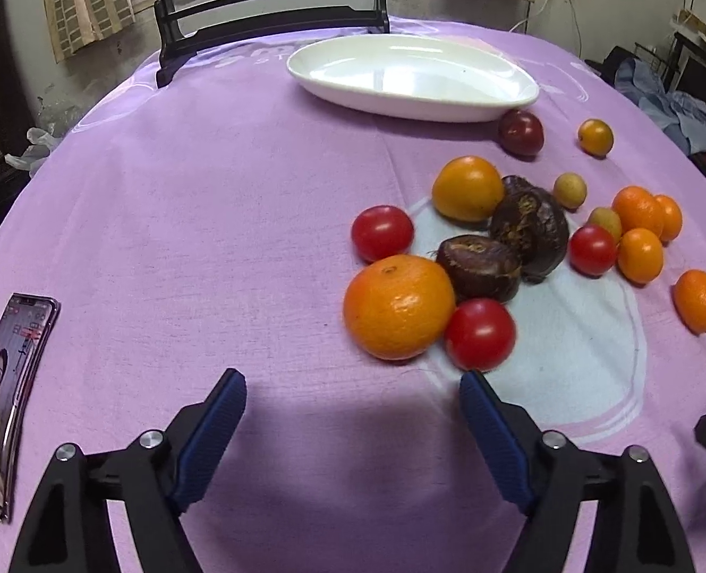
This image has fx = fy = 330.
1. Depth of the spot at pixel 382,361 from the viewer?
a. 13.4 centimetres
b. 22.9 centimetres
a
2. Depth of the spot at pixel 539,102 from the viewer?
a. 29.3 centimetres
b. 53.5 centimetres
a
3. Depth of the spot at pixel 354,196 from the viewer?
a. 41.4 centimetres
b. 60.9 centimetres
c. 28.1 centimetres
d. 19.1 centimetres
d
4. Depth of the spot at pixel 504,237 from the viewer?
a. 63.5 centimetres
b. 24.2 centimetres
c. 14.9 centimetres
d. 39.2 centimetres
c
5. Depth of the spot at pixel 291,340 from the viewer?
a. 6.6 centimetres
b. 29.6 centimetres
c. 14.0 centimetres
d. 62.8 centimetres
c
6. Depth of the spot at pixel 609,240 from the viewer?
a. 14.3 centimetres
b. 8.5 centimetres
a
